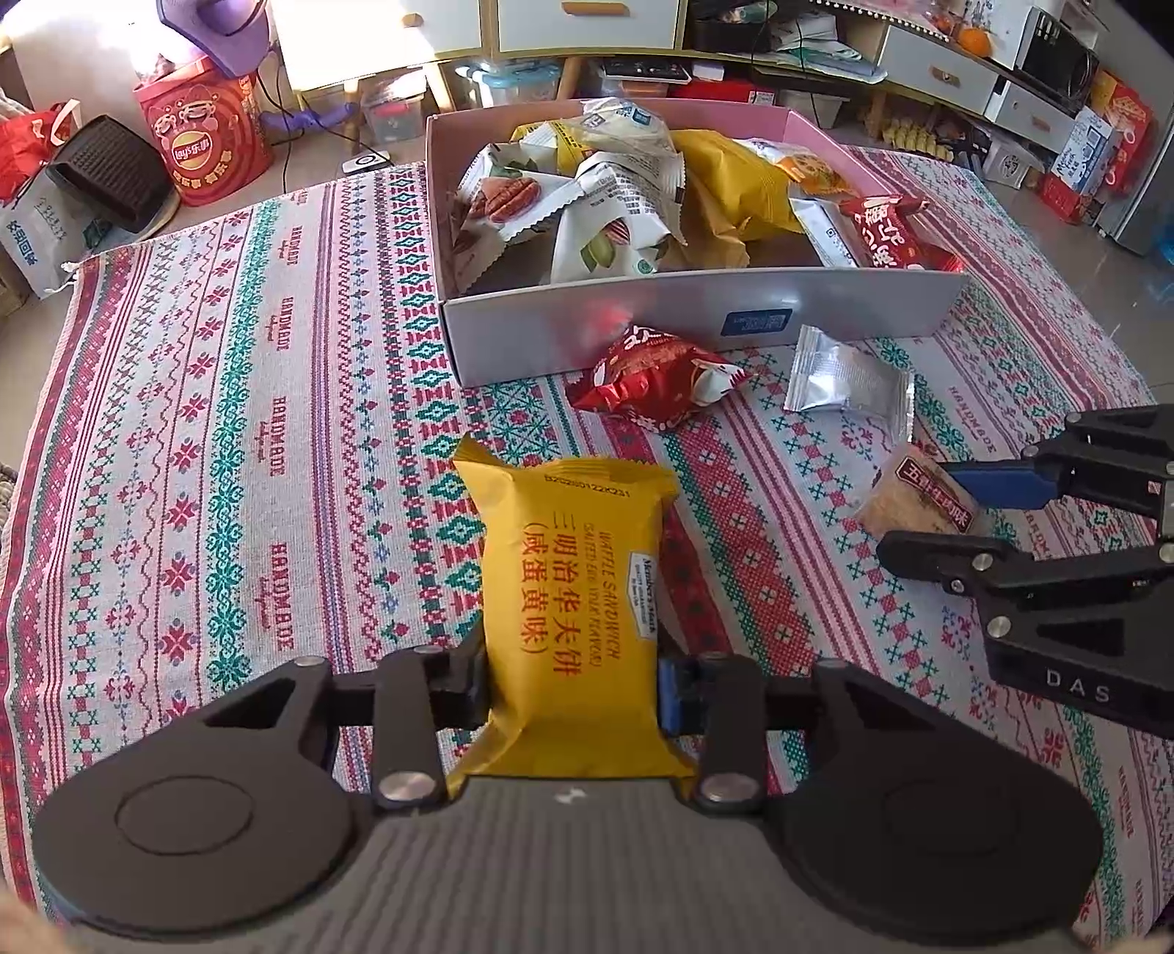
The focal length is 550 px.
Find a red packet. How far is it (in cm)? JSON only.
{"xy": [654, 375], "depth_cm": 18.5}
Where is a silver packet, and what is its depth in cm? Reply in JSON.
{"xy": [852, 382], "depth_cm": 19.6}
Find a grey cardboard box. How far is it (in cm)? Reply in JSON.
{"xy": [661, 316], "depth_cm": 19.9}
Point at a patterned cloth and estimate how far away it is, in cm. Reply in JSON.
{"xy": [257, 441], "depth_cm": 19.7}
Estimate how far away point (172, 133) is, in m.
0.699
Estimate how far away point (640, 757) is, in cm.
10.3
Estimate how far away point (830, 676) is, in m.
0.090
